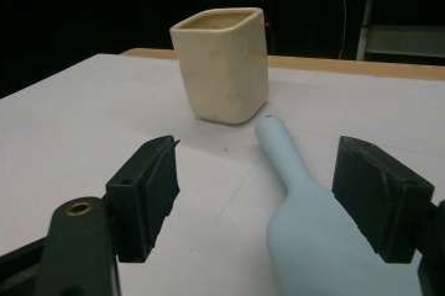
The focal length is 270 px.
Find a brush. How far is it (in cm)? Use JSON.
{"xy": [307, 228], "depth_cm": 15.8}
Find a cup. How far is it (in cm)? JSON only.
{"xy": [223, 64], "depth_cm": 25.5}
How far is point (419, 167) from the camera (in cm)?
22.2
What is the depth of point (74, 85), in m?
0.48
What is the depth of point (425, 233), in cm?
6.9
